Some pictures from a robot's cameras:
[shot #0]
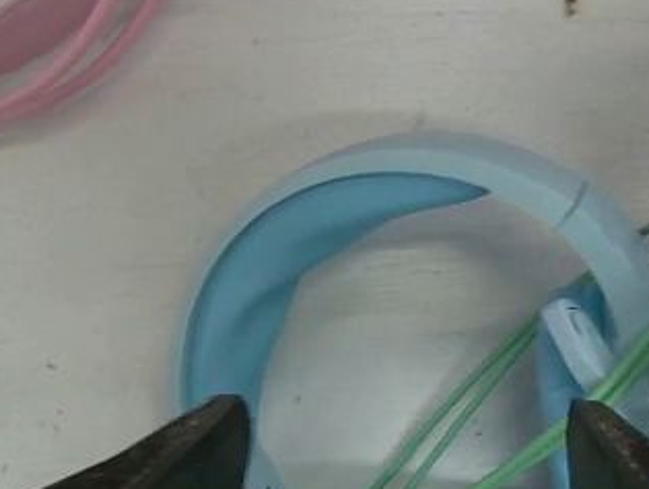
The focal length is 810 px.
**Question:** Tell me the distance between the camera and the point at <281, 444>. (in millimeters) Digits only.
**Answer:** 313

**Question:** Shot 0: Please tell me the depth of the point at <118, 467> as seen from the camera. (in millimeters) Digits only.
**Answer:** 109

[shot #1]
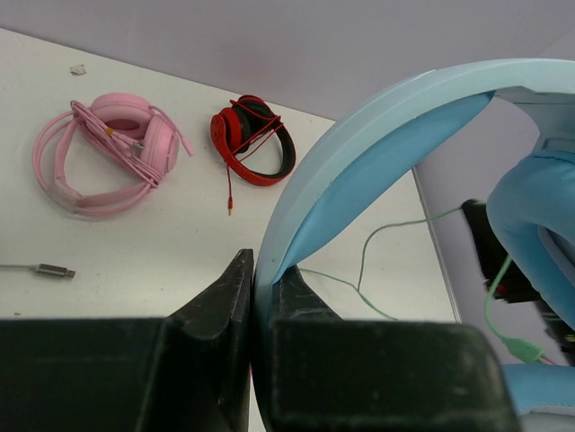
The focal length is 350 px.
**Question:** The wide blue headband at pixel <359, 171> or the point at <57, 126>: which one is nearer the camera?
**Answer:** wide blue headband at pixel <359, 171>

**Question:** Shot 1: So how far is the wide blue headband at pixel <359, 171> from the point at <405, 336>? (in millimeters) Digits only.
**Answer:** 78

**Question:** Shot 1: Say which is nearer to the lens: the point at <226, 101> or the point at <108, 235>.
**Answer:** point at <108, 235>

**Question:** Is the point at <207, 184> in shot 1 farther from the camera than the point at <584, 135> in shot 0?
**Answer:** Yes

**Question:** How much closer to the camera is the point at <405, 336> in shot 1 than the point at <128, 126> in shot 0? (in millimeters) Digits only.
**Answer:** 294

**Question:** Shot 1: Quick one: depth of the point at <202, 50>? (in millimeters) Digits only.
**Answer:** 696

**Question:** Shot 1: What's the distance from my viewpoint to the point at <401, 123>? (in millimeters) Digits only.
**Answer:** 98

